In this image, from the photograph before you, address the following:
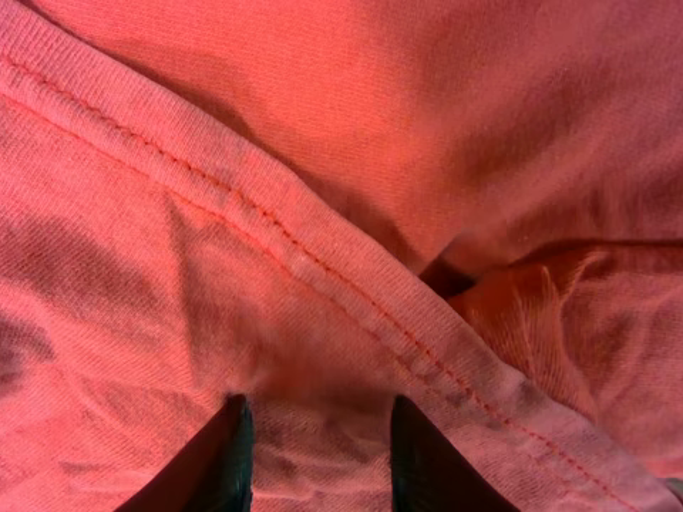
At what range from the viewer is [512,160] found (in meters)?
0.094

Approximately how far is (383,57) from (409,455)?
6.8 cm

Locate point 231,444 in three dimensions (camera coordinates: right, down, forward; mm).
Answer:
(-18, 31, 74)

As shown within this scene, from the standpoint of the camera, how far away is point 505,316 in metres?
0.098

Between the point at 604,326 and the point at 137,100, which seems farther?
the point at 604,326

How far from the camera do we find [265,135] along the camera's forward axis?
0.087 meters

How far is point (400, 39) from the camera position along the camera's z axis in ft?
0.264

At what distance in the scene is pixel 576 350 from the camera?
10.7 centimetres

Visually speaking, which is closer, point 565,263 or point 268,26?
point 268,26

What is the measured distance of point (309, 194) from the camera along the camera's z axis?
87 mm

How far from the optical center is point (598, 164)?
0.097 metres

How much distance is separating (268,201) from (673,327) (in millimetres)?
96

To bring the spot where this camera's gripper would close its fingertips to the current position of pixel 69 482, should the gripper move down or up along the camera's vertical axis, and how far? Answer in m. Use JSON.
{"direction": "down", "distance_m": 0.019}

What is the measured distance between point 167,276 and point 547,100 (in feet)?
0.266

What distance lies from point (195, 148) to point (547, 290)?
0.249 ft

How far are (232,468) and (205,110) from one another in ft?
0.206

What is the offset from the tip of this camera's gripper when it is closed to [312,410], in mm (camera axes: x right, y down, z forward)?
(-2, 0, 5)

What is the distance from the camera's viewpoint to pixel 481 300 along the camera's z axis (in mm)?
100

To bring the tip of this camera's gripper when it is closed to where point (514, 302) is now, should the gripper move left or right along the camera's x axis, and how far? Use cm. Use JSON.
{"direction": "right", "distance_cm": 4.1}

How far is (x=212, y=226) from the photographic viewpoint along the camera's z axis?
87 mm

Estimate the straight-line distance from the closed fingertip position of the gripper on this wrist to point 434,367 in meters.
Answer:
0.026

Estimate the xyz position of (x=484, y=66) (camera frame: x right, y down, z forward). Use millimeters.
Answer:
(26, -35, 85)

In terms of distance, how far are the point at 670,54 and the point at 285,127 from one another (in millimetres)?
74

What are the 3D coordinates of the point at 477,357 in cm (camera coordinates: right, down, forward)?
(2.8, 2.1, 9.6)
